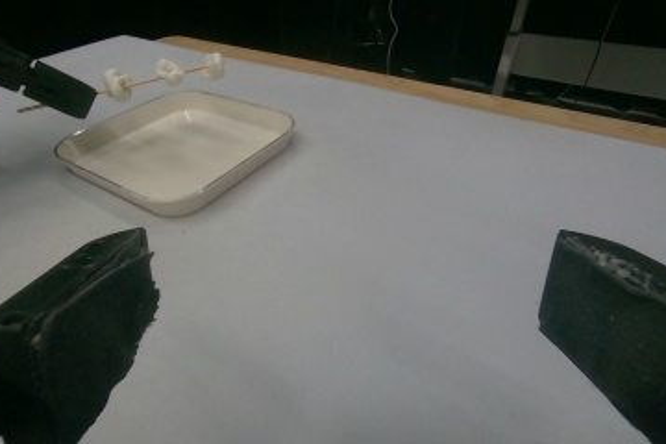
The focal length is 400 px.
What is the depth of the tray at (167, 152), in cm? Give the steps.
Actual span ≈ 15.6 cm
Edge pixels: (101, 186), (278, 111)
Apparent span = √((278 − 101)² + (186 − 111)²) = 192 px
Distance = focal length × actual span ÷ apparent span = 400 × 15.6 ÷ 192 = 32.5 cm
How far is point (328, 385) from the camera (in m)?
0.173
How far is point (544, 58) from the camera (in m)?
1.463
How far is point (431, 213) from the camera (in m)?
0.263
